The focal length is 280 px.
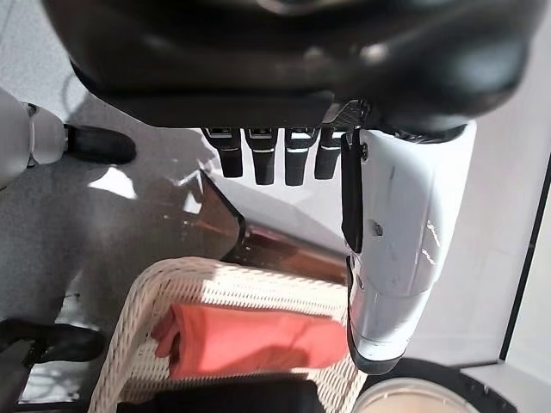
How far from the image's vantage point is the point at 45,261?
526mm

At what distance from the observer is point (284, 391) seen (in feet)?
1.151

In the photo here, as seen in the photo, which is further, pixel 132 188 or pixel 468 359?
pixel 468 359

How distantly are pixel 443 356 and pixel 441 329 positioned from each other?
127 millimetres

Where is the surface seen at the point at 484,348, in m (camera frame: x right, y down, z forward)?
(0.911, 0.665, 1.246)

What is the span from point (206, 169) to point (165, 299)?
1.288ft

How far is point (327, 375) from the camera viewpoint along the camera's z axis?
1.297 ft

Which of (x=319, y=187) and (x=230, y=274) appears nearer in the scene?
(x=230, y=274)

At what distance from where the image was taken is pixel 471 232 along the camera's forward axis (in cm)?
110.5

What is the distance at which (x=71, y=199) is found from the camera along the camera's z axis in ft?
1.732

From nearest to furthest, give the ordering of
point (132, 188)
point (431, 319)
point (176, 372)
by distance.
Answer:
point (176, 372), point (132, 188), point (431, 319)

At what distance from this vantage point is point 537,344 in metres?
1.227

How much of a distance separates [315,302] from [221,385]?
146 mm

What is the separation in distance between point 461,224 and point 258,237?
103.7cm

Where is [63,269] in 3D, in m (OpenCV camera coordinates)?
(-0.427, 0.134, 0.540)

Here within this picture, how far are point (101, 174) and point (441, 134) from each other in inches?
24.14

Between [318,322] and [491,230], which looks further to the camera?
[491,230]

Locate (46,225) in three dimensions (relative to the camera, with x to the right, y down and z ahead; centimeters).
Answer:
(-44.1, 4.7, 51.7)

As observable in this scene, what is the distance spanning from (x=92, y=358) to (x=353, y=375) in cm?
49.6

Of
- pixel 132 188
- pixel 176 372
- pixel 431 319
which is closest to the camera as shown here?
pixel 176 372

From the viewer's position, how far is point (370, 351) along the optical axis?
0.347 ft

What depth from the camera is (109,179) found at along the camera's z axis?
1.786 feet

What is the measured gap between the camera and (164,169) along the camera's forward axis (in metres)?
0.584
